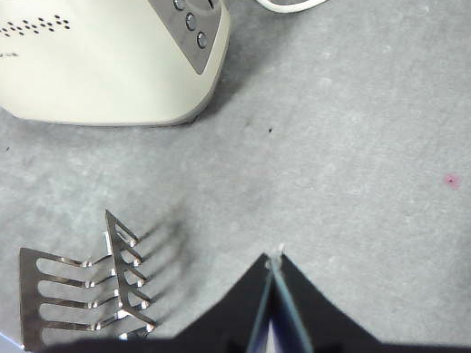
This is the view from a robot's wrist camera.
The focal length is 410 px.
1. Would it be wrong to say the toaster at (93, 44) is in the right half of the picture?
yes
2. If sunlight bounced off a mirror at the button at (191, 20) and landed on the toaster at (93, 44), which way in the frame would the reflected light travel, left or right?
left
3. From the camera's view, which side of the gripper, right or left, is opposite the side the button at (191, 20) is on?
right
